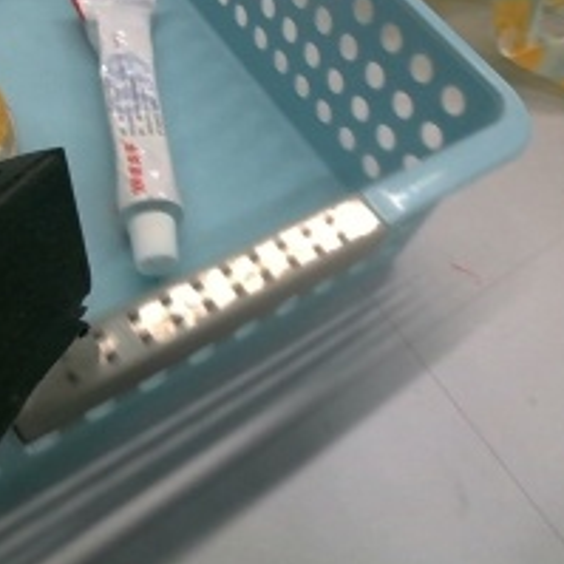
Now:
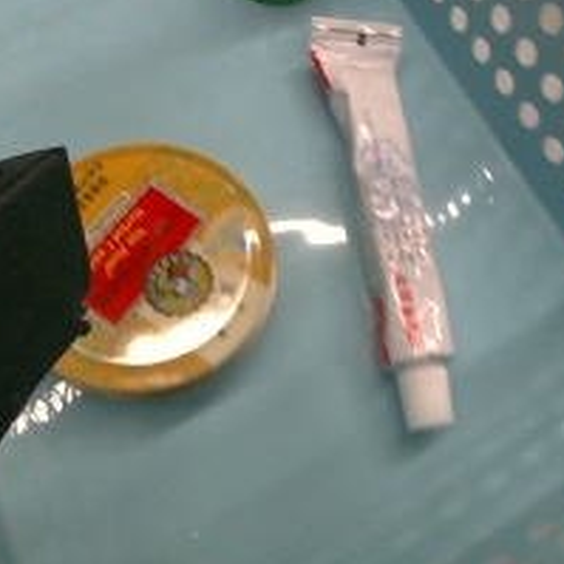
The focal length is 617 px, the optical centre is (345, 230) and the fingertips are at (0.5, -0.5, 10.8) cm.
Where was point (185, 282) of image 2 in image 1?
out of view
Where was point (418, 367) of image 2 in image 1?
[142, 211]
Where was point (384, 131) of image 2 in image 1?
[129, 48]
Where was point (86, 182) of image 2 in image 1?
out of view
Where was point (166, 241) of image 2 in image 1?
out of view
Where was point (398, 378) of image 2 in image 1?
[126, 226]
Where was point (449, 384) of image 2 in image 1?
[175, 231]
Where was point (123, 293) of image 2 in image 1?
out of view
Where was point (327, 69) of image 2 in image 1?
[84, 8]
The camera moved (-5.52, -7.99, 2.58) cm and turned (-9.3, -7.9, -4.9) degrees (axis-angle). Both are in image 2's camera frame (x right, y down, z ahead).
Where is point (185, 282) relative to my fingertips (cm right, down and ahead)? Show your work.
In image 1: out of view, so can't triangulate
Estimated depth ≈ 16.5 cm
Right of the camera = (x - centre x) × depth / focal length = (185 - 345) × 16.5 / 617 = -4.3 cm
Down from the camera = (y - centre y) × depth / focal length = (282 - 230) × 16.5 / 617 = 1.4 cm
Offset = (right, down, depth) - fingertips = (-4.3, 1.4, 16.5) - (0.5, -0.5, 10.8) = (-4.8, 1.9, 5.7) cm
Would closing now pinch that exact spot? no
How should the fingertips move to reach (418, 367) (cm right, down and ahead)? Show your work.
In image 1: (142, 211)
Lens distortion: small
Corrected for the turn = (142, 211) rotated by (9.3, 7.9, 4.9) degrees = (236, 98)
Disparity in y = 98 - 367 = -269 px
Pixels from centre = 98 - 230 = -132 px
Depth = (focal length × move down - pixels from centre × move ahead) / disparity = (617 × (-7.99) - (-132) × 2.58) / (-269) = (-4929.83 - (-340.56)) / (-269) = -4589.27 / (-269) = 17.1 cm
Right of the camera = (x - centre x) × depth / focal length = (418 - 345) × 17.1 / 617 = 2.0 cm
Down from the camera = (y - centre y) × depth / focal length = (367 - 230) × 17.1 / 617 = 3.8 cm
Offset = (right, down, depth) - fingertips = (2.0, 3.8, 17.1) - (0.5, -0.5, 10.8) = (1.5, 4.3, 6.3) cm
Would closing now pinch that exact spot? no
